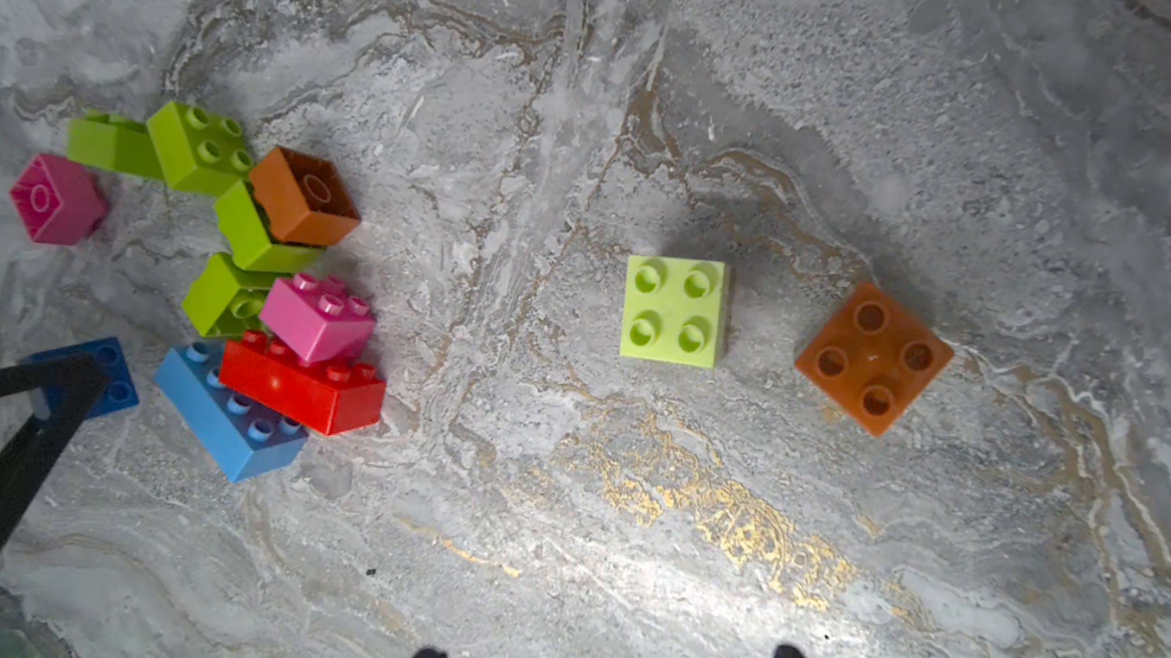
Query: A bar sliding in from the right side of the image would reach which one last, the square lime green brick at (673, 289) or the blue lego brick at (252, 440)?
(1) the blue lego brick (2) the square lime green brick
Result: 1
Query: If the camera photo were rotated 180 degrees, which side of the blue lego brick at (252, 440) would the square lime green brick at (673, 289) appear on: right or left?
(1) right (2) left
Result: 2
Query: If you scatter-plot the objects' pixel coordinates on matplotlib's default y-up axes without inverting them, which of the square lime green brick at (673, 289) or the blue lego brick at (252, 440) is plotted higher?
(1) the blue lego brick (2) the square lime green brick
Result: 1
